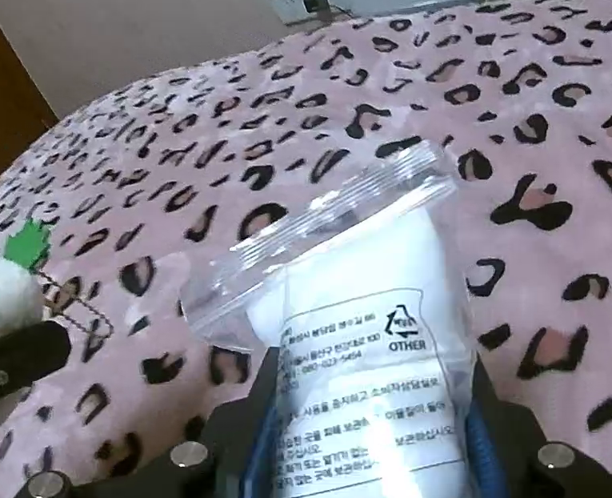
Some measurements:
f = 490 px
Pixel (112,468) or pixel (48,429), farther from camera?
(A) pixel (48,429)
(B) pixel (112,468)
(A)
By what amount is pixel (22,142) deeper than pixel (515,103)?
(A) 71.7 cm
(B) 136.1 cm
(B)
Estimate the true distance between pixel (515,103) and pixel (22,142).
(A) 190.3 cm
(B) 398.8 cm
(A)
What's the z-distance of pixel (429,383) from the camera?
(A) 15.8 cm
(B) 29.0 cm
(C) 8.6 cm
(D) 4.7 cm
(C)
